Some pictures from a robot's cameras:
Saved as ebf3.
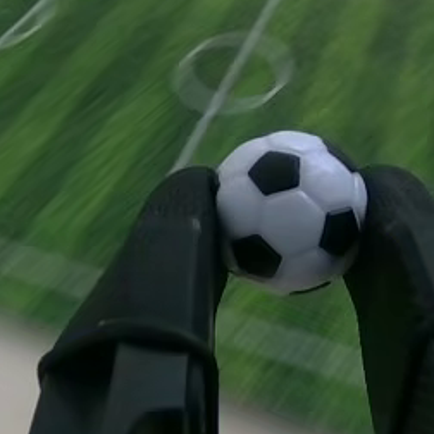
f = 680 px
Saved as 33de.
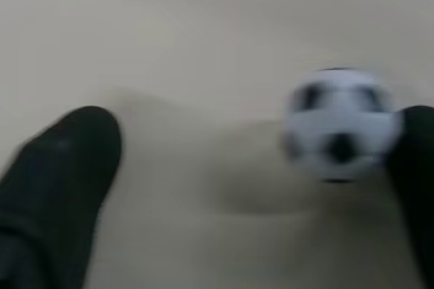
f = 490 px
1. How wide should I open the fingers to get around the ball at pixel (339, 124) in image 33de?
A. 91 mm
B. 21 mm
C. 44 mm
B
